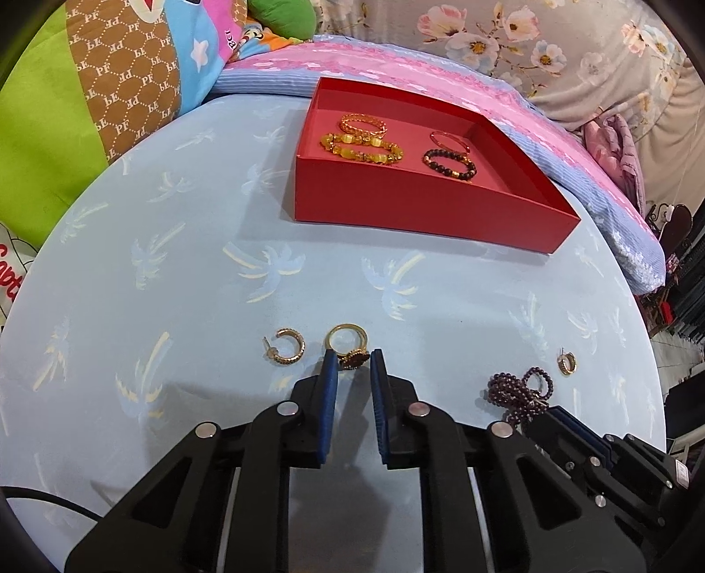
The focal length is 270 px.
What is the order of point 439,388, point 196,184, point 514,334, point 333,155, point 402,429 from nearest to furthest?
point 402,429 → point 439,388 → point 514,334 → point 196,184 → point 333,155

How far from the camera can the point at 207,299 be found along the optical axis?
133mm

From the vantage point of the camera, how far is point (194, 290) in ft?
0.44

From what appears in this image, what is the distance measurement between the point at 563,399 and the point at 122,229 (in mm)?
339

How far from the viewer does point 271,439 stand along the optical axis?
64mm

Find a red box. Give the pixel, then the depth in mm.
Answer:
[422,210], 171 mm

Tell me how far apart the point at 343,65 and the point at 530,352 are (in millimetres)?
539

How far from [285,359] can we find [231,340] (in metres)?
0.03

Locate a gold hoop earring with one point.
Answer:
[287, 351]

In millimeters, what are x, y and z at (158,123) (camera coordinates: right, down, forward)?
(-239, -200, 223)

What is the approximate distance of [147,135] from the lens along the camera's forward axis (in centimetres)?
21.5

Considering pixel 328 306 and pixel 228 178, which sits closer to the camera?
pixel 328 306

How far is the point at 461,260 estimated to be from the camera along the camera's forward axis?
18.3 centimetres

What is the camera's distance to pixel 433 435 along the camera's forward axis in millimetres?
65

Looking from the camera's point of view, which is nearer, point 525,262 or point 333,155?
point 525,262

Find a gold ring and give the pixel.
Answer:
[346, 339]

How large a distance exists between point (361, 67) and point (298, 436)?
584 millimetres

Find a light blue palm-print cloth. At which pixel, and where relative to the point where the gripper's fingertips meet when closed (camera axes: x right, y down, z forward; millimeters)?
(198, 273), offset (-91, -42, 10)

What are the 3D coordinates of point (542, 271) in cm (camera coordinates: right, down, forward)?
(16.9, -1.3, 19.8)

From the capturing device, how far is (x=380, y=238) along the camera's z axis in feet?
0.59

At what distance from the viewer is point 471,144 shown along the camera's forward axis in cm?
33.1
